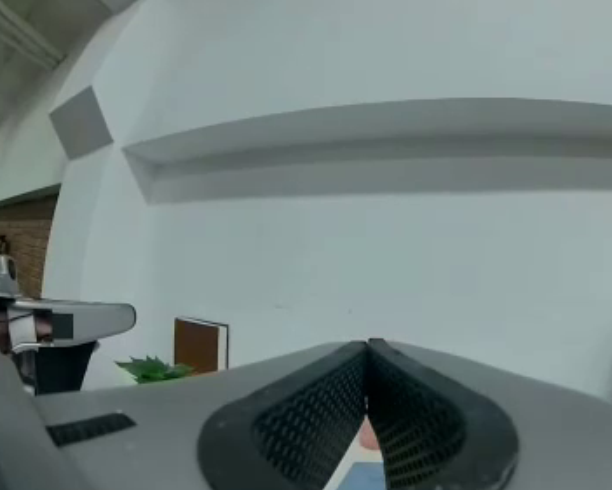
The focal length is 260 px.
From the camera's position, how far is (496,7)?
389 millimetres

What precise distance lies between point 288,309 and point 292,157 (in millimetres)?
397

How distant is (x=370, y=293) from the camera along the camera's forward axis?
0.577m

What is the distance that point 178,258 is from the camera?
0.806 metres

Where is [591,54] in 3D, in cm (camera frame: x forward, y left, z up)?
(28.3, -64.3, 43.4)

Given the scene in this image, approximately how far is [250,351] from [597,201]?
944 millimetres

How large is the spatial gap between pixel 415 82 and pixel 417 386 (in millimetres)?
557

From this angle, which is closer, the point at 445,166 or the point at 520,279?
the point at 520,279

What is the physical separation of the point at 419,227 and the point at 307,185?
0.991ft

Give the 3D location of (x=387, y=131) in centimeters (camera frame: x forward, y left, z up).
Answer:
(56.8, -18.9, 27.1)

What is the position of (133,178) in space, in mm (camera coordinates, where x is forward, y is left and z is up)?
(845, 599, 207)

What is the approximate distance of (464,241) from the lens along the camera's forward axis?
0.509 metres

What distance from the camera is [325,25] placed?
56.1 cm

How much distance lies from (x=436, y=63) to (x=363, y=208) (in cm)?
37.2

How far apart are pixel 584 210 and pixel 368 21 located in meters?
0.723

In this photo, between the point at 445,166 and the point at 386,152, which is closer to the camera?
the point at 445,166

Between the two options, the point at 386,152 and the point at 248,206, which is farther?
the point at 248,206

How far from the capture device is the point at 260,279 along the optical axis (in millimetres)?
687

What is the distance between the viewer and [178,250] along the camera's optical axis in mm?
813

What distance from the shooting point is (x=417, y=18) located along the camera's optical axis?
0.466m

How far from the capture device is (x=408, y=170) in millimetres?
578
